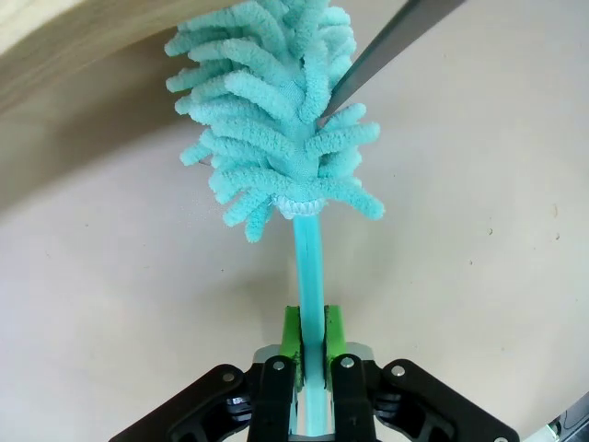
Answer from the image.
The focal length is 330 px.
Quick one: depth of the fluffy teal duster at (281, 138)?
10.9 cm
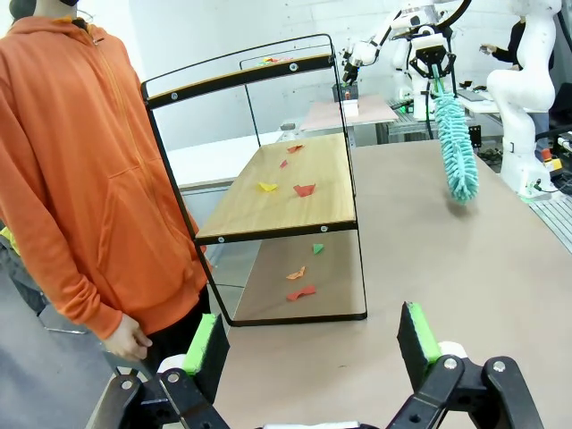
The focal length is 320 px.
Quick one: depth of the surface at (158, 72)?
184.0 cm
